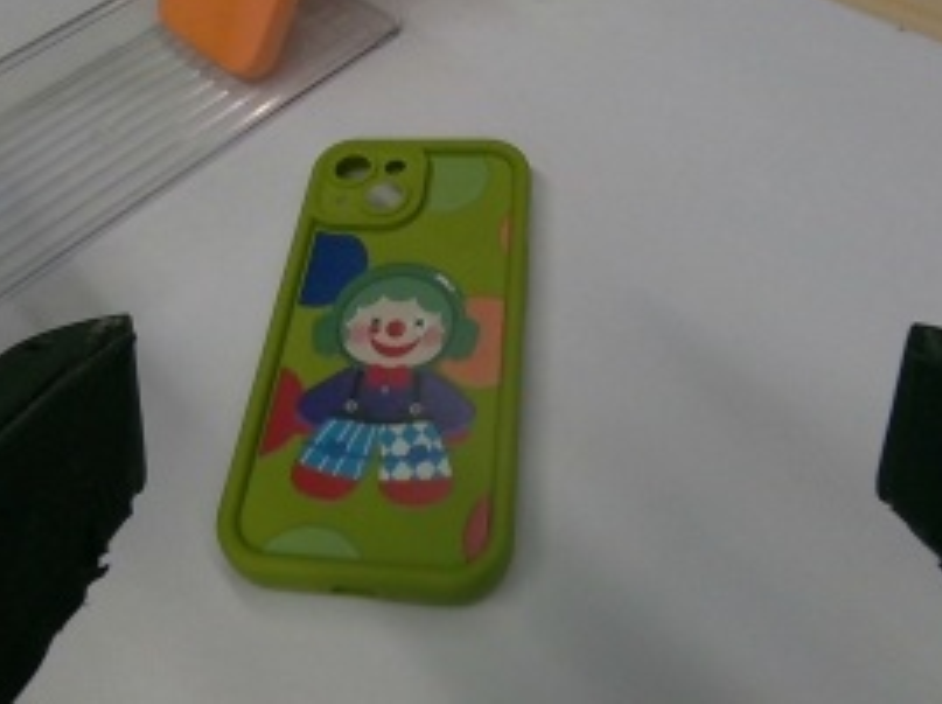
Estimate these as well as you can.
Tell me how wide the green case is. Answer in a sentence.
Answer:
From the image, the width of the green case is estimated at 7.4 cm.
